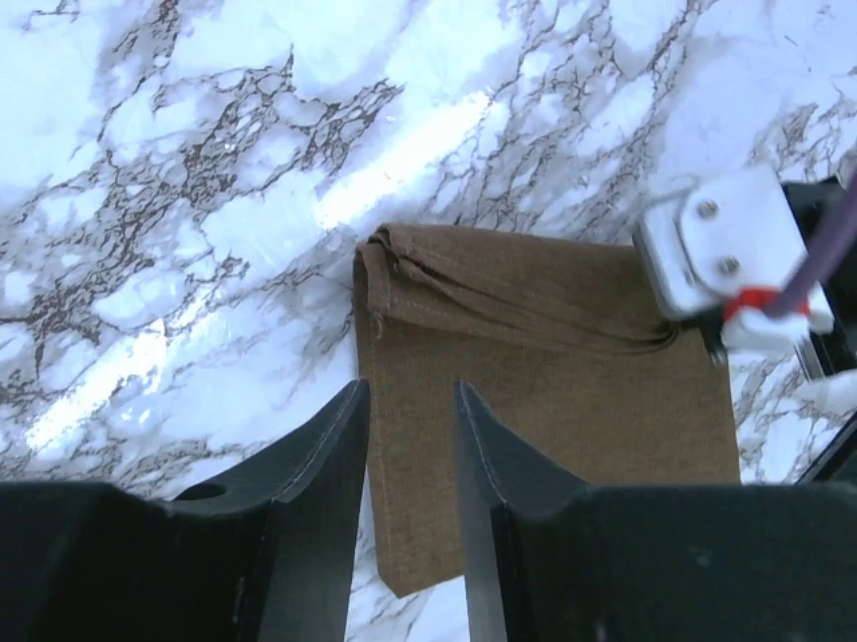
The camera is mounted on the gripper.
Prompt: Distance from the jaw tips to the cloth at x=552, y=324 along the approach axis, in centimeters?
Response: 9.6 cm

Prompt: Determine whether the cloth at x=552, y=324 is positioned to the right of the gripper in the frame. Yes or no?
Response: yes

